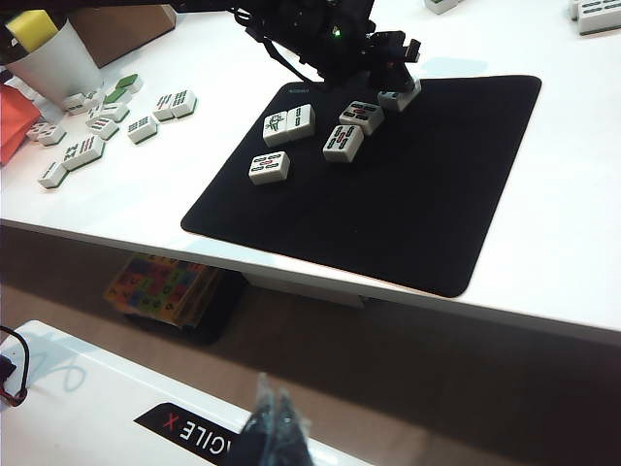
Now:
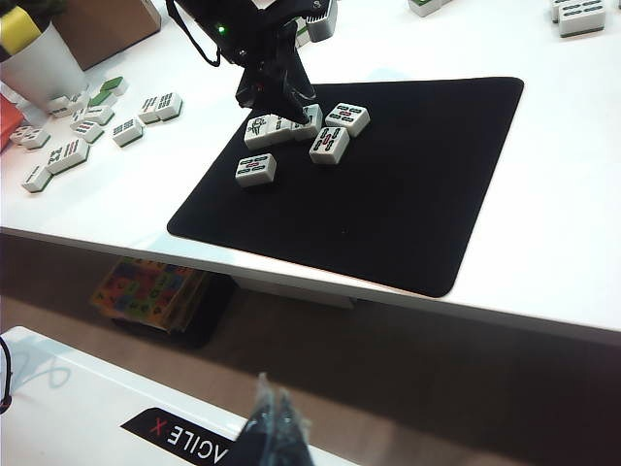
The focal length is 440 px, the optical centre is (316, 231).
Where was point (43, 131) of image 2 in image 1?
[59, 128]
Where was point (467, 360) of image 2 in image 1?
[478, 361]
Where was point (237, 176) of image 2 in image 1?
[250, 173]
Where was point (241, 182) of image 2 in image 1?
[254, 179]
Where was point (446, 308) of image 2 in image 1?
[461, 308]
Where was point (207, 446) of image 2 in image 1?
[219, 441]
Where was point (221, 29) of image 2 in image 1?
moved
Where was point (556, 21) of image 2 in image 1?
[575, 19]
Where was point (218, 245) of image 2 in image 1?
[231, 242]
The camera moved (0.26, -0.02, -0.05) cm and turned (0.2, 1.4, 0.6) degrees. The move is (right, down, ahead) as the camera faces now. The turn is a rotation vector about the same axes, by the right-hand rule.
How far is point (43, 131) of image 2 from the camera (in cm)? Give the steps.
In image 1: (59, 128)
Lens distortion: small
Without the rotation = (59, 128) rotated by (-0.2, -1.4, -0.6) degrees = (44, 131)
Disparity in x = 44 - 43 = 1 px, too small to triangulate
Depth: about 89.0 cm
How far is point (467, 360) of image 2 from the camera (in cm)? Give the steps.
In image 1: (478, 361)
Lens distortion: small
Without the rotation = (478, 361) rotated by (-0.2, -1.4, -0.6) degrees = (467, 360)
Disparity in x = 467 - 467 = 0 px, too small to triangulate
Depth: about 109.0 cm
